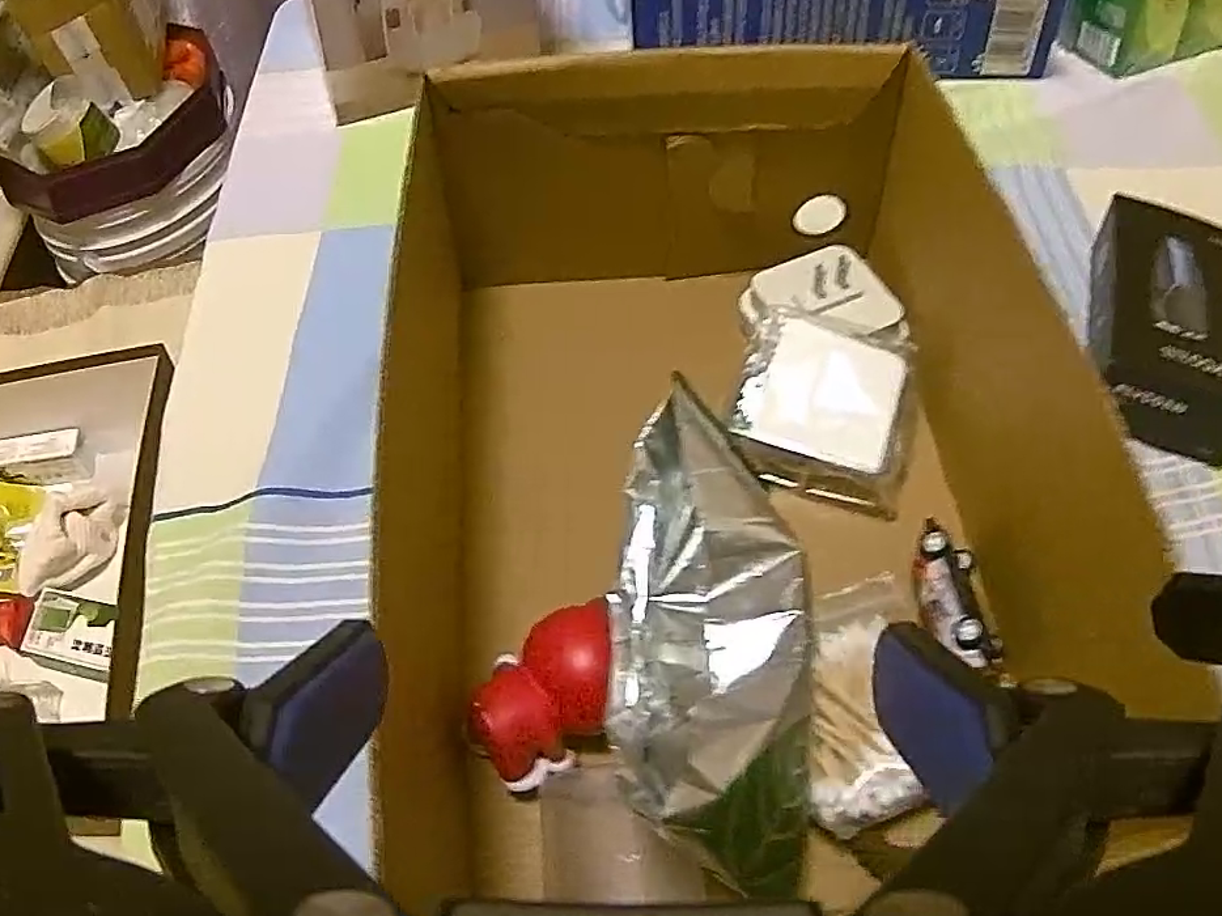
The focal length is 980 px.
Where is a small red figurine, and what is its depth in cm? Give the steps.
Location: (544, 696)
Edge pixels: (490, 758), (610, 638)
Span in pixels = sqrt((610 - 490)**2 + (758 - 638)**2) = 170 px
Actual span ~ 5.6 cm
Depth = focal length * actual span / span in pixels = 980 * 5.6 / 170 = 32.3 cm
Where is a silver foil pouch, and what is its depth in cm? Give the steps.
Location: (712, 597)
Edge pixels: (614, 634), (811, 639)
Span in pixels = sqrt((811 - 614)**2 + (639 - 634)**2) = 197 px
Actual span ~ 6.1 cm
Depth = focal length * actual span / span in pixels = 980 * 6.1 / 197 = 30.3 cm
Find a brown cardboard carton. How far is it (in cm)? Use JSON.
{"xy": [589, 219], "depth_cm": 44.5}
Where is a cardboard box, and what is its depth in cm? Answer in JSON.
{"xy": [967, 12], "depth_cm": 55.0}
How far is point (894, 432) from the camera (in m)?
0.39
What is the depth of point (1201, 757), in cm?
8.0
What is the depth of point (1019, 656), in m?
0.33
